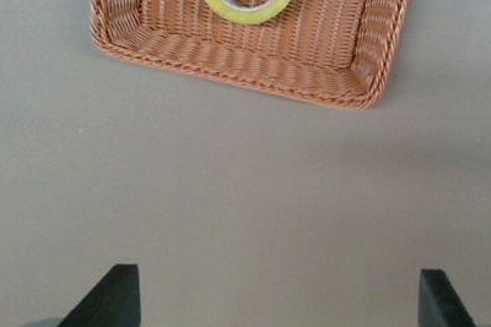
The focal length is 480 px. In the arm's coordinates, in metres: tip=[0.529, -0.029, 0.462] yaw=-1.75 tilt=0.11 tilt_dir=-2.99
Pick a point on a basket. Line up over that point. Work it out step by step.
Basket: pixel (259, 74)
Spot straight below the gripper: (290, 96)
Gap right in the picture ≈ -0.036 m
Gap up in the picture ≈ 0.034 m
Picture right, in the arm's axes = (cos(yaw), sin(yaw)) = (cos(-1.75), sin(-1.75)) = (-0.178, -0.984)
Picture up, in the arm's axes = (-sin(yaw), cos(yaw)) = (0.984, -0.178)
Move = gap right · picture right + gap up · picture up = -0.036 · (-0.178, -0.984) + 0.034 · (0.984, -0.178) = (0.040, 0.029) m
Goal = tip + move = (0.529, -0.029) + (0.040, 0.029) = (0.569, 0.000) m
Length of the move = √(0.040² + 0.029²) = 0.049 m
Lined up before moving (within 0.02 m)? 0.049 ≥ 0.02, so no
